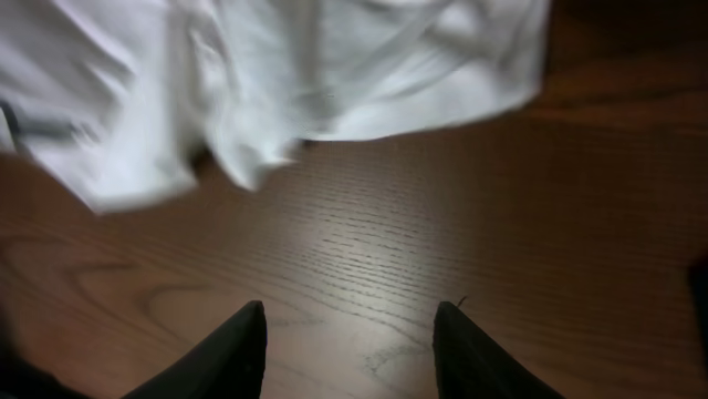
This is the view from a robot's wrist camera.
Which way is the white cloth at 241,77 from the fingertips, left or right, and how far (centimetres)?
Left by 8 centimetres.
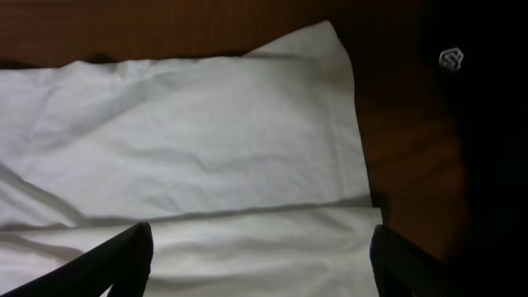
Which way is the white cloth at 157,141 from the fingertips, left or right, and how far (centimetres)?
Left by 10 centimetres.
